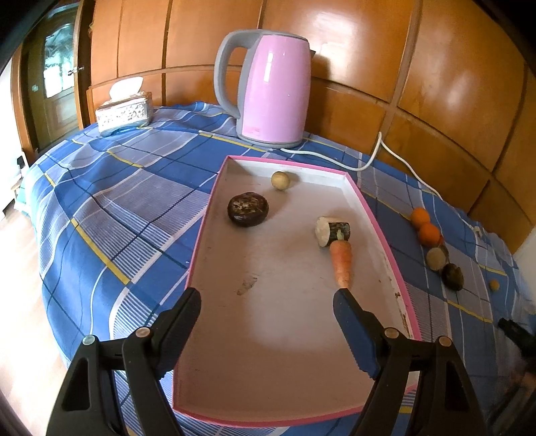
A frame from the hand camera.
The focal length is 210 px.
If a scanner read this picture from top to bottom, which of the pink kettle or the carrot would get scanned last?
(A) the pink kettle
(B) the carrot
(B) the carrot
Would 'it's to the right of the dark round fruit near x=248, y=209' be a correct hint for locating the carrot in this photo?
(A) yes
(B) no
(A) yes
To help a person at the camera spot the carrot, should I tell them it's right or left of the dark round fruit near x=248, y=209?
(A) right
(B) left
(A) right
